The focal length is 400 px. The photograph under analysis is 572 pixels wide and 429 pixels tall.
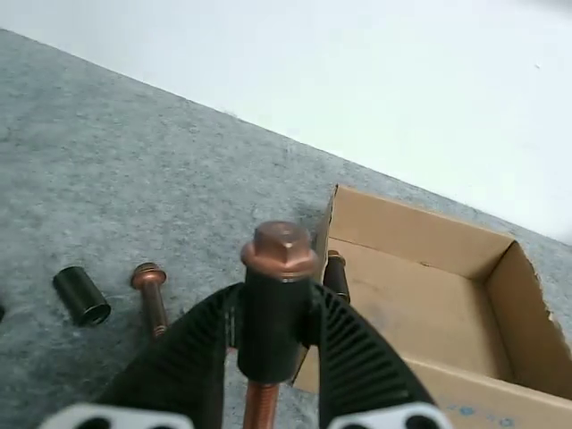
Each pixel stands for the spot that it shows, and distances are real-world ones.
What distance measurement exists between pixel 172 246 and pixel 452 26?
1.041ft

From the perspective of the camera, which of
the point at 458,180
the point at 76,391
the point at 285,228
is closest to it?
the point at 285,228

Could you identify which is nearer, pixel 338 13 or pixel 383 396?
pixel 383 396

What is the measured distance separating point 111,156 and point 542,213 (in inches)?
17.33

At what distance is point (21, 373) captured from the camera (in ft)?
0.630

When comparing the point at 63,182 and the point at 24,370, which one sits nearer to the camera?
the point at 24,370

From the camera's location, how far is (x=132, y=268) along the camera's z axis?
0.260m

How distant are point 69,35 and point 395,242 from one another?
449 millimetres

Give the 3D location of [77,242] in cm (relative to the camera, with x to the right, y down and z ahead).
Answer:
(-14.3, 1.8, 26.4)

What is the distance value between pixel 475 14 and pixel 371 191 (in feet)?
0.612

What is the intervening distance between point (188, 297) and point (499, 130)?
344 mm

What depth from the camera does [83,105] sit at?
405 mm

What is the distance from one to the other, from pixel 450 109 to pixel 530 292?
0.205 m

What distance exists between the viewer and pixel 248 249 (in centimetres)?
11.6

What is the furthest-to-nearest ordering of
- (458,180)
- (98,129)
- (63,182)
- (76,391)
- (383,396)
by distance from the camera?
(458,180)
(98,129)
(63,182)
(76,391)
(383,396)

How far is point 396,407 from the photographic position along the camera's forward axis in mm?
78

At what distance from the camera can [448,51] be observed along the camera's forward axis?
38.6cm

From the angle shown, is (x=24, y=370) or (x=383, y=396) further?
(x=24, y=370)

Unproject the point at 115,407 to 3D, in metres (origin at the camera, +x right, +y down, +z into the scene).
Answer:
(-0.032, 0.034, 0.072)

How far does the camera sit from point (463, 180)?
1.463 ft

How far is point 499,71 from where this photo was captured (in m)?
0.383

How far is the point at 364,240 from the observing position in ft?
1.109

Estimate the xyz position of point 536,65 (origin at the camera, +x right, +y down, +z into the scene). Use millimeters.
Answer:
(222, -138, 373)
